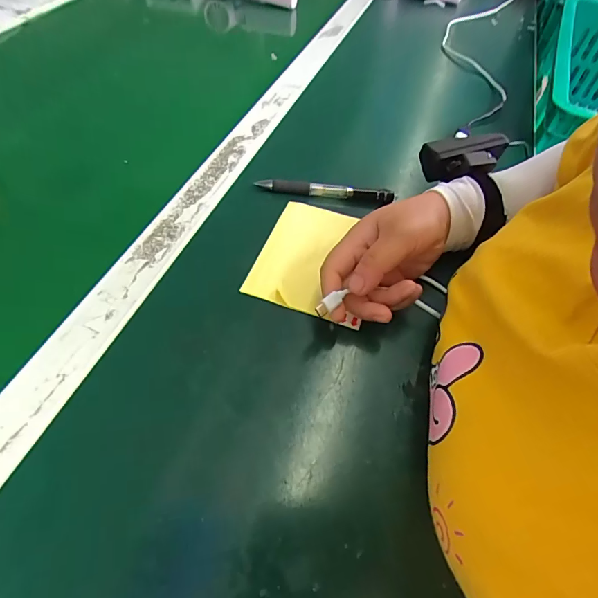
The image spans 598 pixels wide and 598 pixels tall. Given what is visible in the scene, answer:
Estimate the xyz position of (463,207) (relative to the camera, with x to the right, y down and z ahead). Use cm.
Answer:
(13.2, -7.3, 33.1)

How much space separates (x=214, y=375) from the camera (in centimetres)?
30.2

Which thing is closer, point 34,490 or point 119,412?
point 34,490

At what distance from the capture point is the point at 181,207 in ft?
1.258

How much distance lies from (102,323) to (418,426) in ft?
0.778

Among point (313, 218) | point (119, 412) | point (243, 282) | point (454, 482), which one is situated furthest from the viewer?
point (313, 218)

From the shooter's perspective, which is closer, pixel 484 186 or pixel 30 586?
pixel 30 586

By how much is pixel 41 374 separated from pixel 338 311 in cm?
20.5

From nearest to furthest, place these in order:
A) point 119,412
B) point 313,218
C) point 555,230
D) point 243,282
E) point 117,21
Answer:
point 555,230 < point 119,412 < point 243,282 < point 313,218 < point 117,21

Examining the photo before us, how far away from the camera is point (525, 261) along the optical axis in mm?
236

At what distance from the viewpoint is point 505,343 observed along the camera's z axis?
220mm

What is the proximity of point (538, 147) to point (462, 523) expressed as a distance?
467mm

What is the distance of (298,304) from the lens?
32.7 cm

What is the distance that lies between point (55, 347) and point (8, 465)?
0.259 feet

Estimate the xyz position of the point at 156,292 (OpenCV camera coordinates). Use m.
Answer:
(-0.111, -0.005, 0.320)

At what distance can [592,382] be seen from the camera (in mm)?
171

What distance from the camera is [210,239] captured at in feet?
1.180

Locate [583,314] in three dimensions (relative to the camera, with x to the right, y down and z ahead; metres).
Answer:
(0.140, 0.008, 0.202)

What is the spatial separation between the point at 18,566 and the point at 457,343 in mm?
274

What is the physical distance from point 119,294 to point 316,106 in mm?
434

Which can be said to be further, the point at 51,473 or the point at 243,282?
the point at 243,282

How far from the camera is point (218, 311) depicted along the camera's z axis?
1.038 ft

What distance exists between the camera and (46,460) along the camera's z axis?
24.9cm
